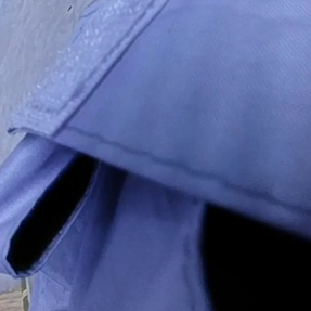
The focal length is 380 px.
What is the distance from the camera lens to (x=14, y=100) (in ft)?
1.139

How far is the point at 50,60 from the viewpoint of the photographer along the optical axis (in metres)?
0.312

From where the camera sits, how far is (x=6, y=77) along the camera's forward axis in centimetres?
37.7

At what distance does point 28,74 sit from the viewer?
1.110ft

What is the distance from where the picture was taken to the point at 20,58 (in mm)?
361
